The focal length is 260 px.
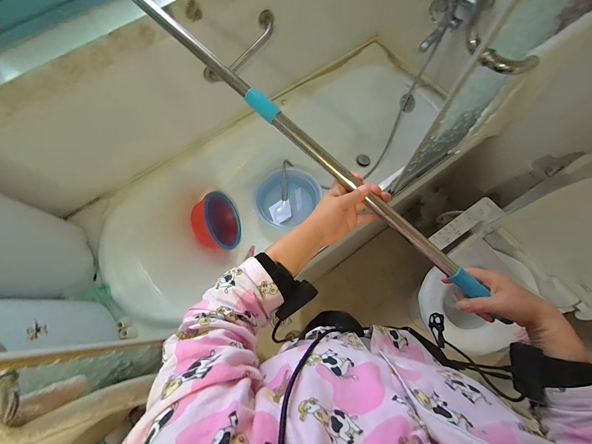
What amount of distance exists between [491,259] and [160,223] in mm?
1434

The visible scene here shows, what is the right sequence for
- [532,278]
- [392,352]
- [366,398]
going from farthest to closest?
[532,278]
[392,352]
[366,398]

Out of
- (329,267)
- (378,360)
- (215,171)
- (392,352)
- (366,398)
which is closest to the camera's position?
(366,398)

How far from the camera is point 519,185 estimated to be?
1.267 meters

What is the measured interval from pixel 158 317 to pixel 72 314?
0.286 metres

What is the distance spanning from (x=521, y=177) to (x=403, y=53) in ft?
2.735

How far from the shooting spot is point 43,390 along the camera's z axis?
0.413 m

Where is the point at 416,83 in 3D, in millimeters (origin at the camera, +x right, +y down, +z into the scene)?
(593, -686, 1297)

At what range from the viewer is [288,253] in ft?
1.317

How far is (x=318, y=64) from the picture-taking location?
1234 mm

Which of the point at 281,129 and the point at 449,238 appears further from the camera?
the point at 449,238

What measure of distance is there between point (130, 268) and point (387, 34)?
1626 mm

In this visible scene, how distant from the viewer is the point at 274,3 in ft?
3.131

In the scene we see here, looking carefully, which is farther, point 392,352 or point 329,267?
point 329,267

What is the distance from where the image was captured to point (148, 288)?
104.2cm

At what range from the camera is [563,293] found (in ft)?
3.140

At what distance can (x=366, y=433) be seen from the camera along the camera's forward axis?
220mm

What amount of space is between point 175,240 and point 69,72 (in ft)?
2.306

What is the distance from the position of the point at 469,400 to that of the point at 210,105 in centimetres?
120.8

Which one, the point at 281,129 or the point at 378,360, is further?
the point at 281,129

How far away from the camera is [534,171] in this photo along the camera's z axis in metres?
1.156

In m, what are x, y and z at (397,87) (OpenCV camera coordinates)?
(0.532, -0.700, 1.372)

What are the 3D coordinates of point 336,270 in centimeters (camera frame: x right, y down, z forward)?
(23.5, 28.4, 154.4)
